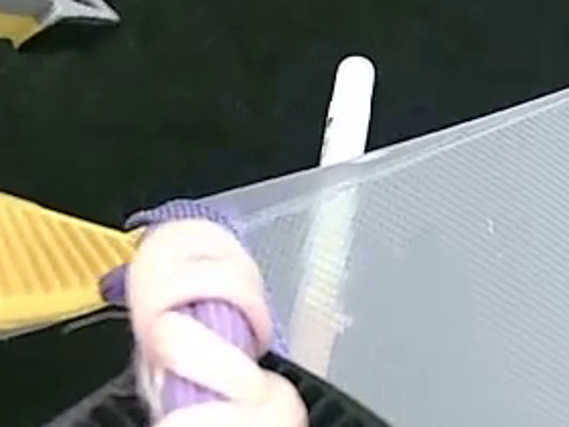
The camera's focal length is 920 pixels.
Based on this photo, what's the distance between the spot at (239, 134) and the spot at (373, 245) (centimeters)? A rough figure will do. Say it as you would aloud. Five centimetres
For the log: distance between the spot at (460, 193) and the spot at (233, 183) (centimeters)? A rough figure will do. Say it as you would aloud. Six centimetres
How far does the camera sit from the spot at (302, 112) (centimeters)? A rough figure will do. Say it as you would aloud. Twenty-seven centimetres
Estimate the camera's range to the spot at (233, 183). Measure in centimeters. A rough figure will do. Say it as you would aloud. Twenty-six centimetres
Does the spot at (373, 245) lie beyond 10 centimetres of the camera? Yes
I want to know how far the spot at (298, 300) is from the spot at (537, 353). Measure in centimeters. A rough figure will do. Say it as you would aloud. Seven centimetres
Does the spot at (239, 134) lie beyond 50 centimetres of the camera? No
